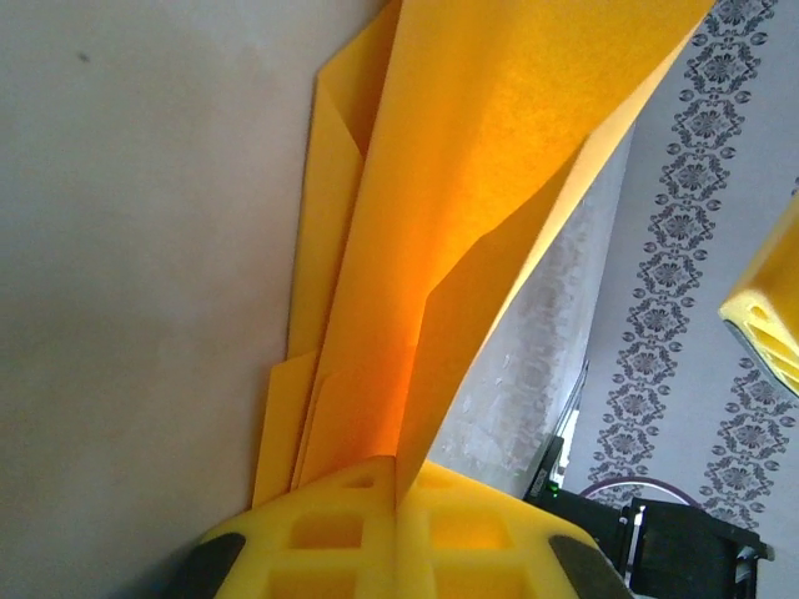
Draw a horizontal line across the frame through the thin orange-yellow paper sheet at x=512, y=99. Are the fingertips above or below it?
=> below
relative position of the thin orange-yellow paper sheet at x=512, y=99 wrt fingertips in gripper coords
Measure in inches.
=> 0.7 in to the right / 2.6 in up / 0.7 in forward
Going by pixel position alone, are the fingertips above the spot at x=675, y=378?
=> no
